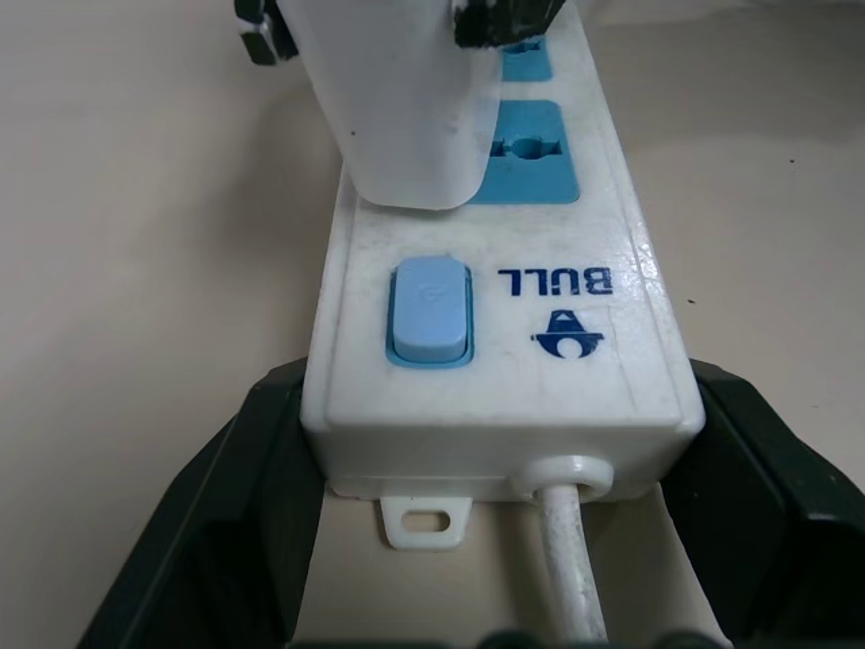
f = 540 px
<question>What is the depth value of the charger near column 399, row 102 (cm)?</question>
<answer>7.2 cm</answer>
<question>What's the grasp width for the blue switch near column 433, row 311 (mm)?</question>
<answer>13 mm</answer>
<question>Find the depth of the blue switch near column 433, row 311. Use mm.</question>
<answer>81 mm</answer>
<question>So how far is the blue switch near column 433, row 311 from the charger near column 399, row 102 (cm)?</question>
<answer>3.0 cm</answer>
